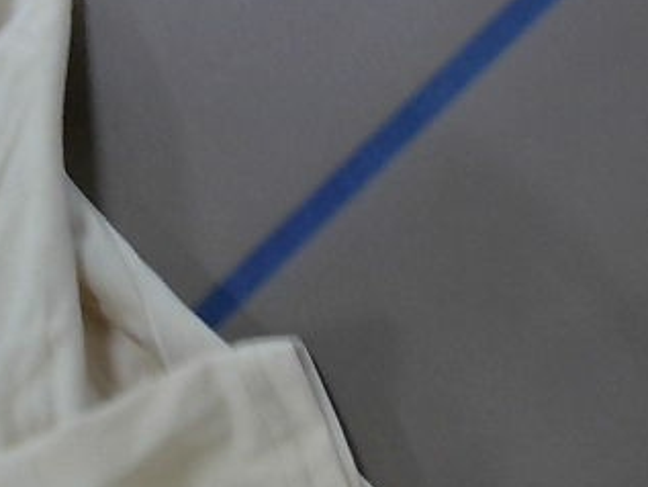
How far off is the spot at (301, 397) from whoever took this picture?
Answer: 280 millimetres.
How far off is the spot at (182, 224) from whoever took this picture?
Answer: 304 millimetres.
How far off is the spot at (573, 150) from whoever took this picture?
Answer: 281 millimetres.
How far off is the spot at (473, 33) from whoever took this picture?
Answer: 288 millimetres.
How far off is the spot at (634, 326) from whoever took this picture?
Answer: 276 millimetres.
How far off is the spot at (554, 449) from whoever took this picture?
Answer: 279 millimetres.
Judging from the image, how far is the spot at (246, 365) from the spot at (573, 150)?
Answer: 116 millimetres.
